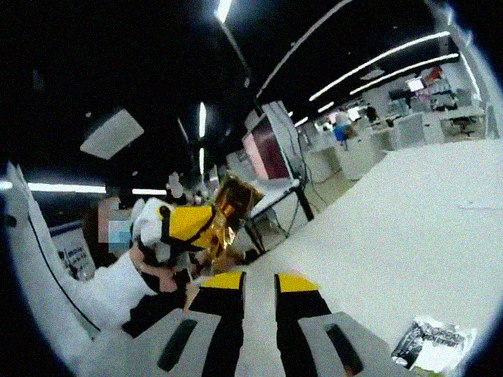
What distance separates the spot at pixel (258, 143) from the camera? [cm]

63.6

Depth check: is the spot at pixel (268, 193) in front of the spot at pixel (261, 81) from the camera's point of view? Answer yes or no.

yes

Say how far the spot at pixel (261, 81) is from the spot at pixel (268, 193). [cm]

383.8

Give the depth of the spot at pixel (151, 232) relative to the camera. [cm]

14.3

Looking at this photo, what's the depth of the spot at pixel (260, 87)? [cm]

352.3

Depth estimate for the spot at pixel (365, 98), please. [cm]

382.8

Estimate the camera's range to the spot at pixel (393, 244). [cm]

24.0

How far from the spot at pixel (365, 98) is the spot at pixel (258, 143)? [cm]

542.1

